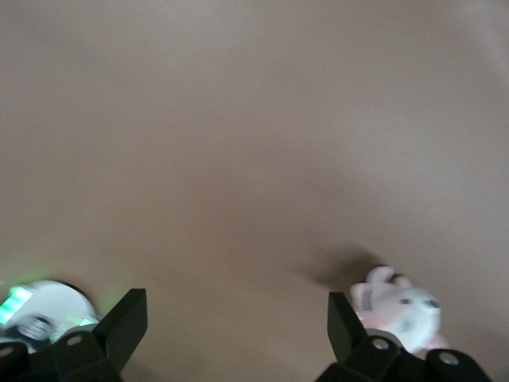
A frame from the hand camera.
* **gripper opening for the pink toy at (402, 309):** 4 inches
